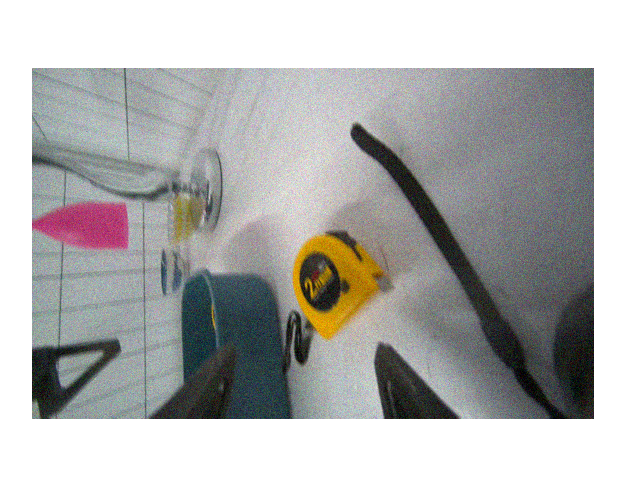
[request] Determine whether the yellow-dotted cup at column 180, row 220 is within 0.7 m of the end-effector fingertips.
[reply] yes
